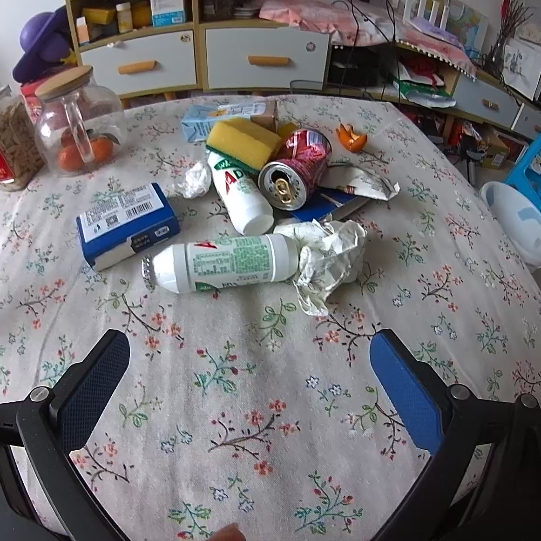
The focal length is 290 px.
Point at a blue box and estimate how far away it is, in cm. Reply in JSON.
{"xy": [122, 224], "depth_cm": 22.9}
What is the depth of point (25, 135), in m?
0.30
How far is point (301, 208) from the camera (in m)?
0.26
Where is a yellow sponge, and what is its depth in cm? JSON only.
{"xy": [241, 140], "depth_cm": 25.0}
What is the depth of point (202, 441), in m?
0.15
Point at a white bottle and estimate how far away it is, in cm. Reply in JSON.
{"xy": [252, 214], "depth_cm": 23.8}
